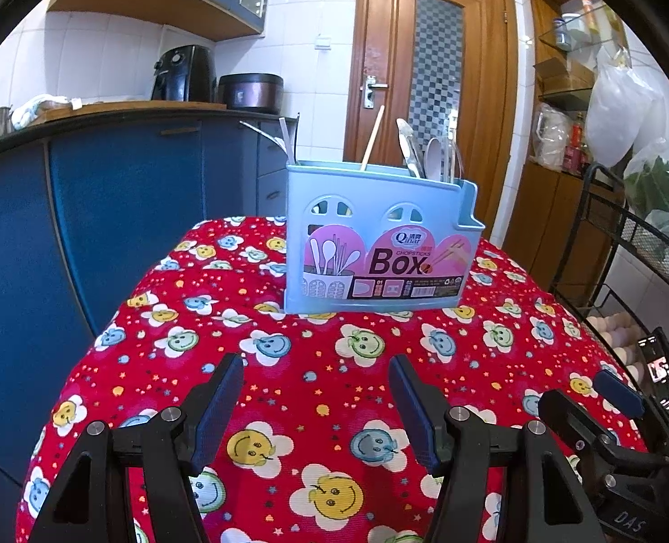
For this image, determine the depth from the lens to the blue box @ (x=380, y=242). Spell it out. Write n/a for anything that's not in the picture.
Nine inches
